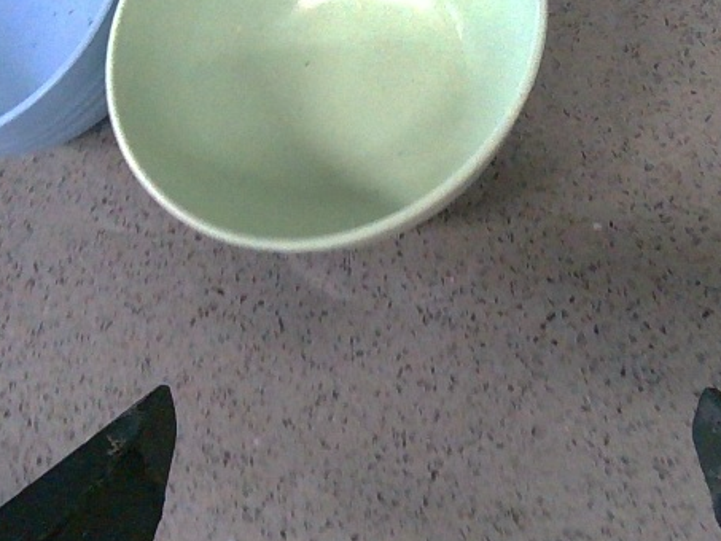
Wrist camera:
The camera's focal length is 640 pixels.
Prompt: Could you tell me how far apart point [32, 166] and point [589, 144] really are (cm)?
Response: Around 22.9 cm

Prompt: How far away does point [338, 2] sit from the point where this was shot (cm)?
Response: Around 23.9 cm

Prompt: Kindly provide the distance between point [300, 333] and point [97, 533]. In cm, please.
Response: Around 15.2 cm

Prompt: Tell me by how much point [32, 166] is farther from the camera than point [589, 144]. In cm, please.
Response: Around 6.2 cm

Prompt: Is it the case that point [562, 132] is closer to the camera than point [97, 533]? Yes or no?
Response: No

